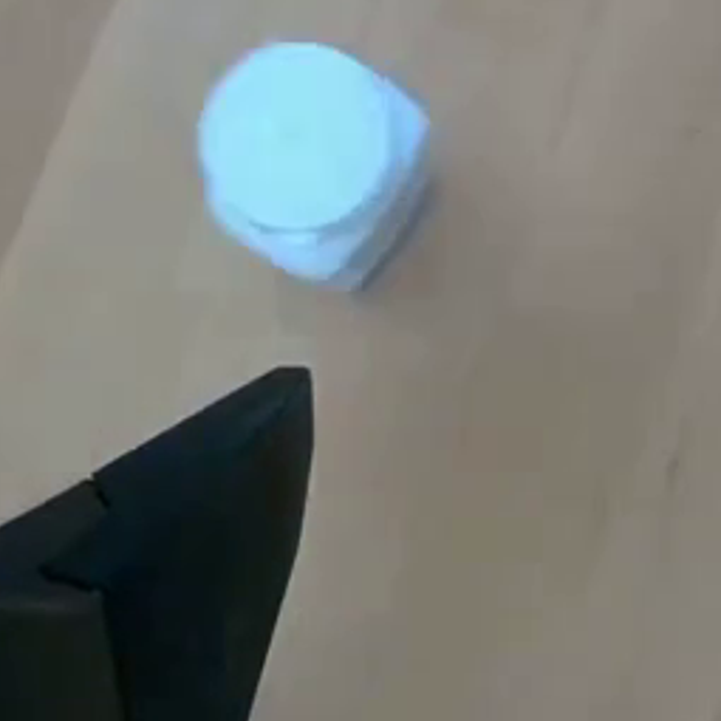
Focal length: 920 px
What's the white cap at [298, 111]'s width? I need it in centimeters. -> 3.8 centimeters
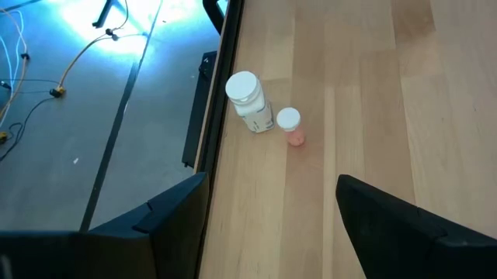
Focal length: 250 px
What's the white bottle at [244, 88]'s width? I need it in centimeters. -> 3.6 centimeters
